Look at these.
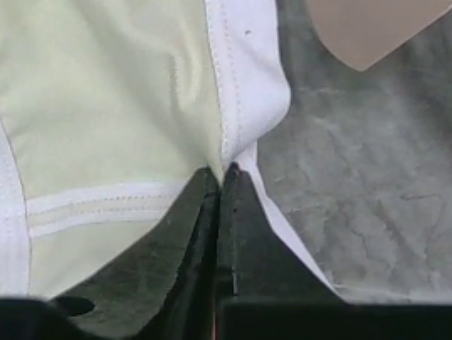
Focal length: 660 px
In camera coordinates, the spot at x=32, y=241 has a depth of 15.9 centimeters.
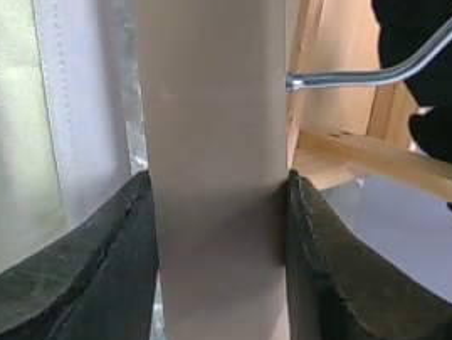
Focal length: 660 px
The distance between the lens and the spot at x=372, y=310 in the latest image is 7.5 centimeters.
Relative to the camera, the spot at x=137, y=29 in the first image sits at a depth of 14.8 centimeters.
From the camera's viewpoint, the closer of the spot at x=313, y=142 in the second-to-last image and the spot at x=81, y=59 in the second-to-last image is the spot at x=81, y=59 in the second-to-last image.
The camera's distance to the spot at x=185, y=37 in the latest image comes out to 12.6 centimeters.
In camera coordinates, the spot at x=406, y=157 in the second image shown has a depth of 51.0 centimeters.
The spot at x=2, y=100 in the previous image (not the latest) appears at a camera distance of 15.3 centimeters.
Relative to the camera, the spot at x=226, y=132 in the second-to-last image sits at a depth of 14.8 centimeters.
